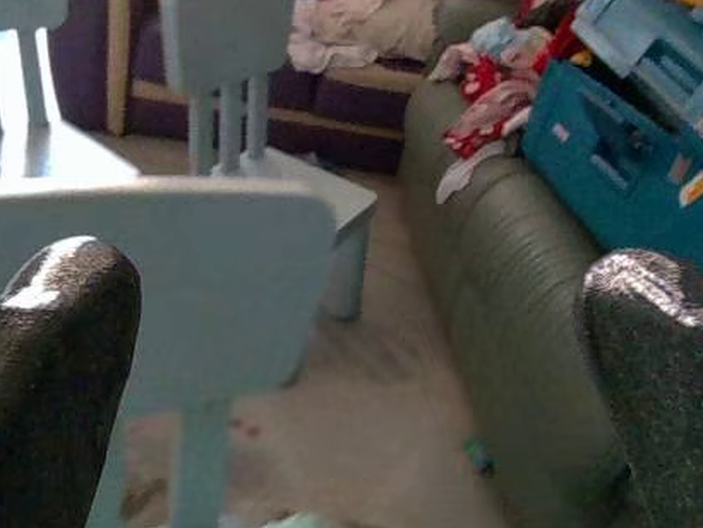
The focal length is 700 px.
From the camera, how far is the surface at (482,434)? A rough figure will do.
105 centimeters

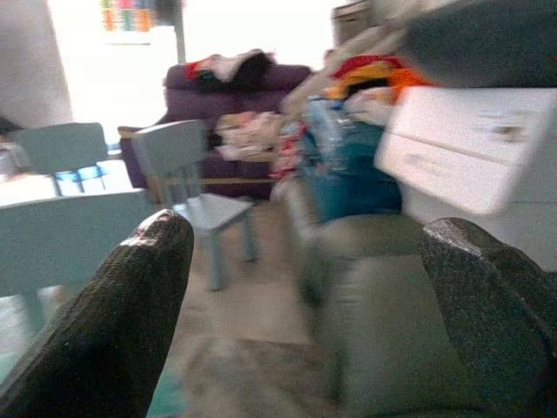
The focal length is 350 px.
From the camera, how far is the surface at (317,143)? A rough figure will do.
107 centimeters

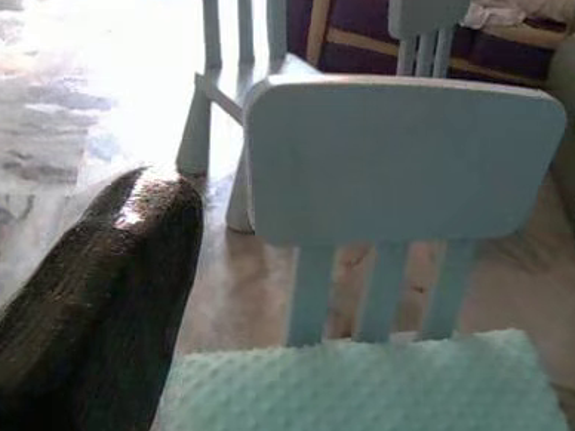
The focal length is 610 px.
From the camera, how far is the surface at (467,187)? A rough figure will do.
60 centimeters

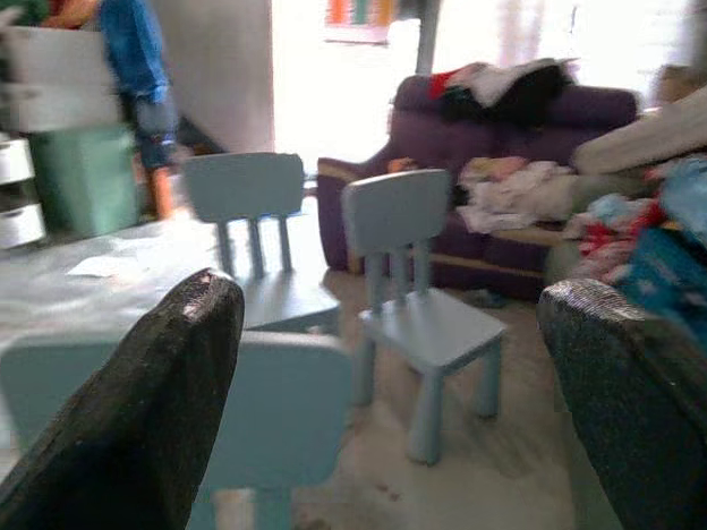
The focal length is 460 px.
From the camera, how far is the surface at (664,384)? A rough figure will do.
6 centimeters

